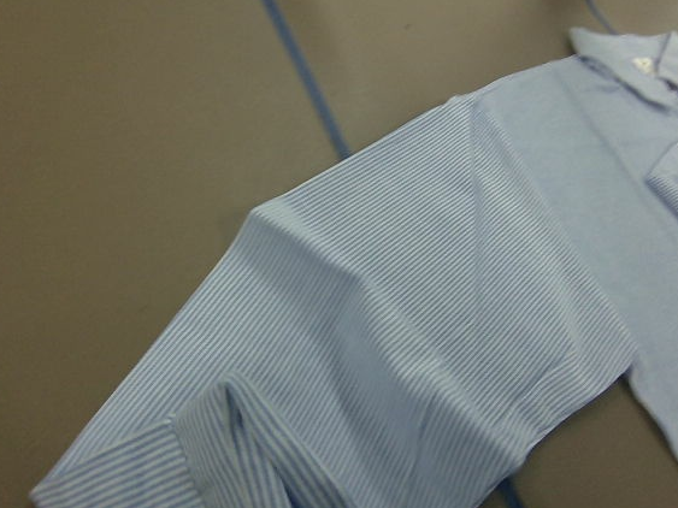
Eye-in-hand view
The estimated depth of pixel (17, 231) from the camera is 10.8 inches.
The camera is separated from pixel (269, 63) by 16.4 inches.
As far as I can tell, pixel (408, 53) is 18.9 inches from the camera.
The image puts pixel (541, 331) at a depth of 13.7 inches.
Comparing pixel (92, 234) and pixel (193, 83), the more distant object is pixel (193, 83).
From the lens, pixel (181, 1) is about 16.5 inches away.
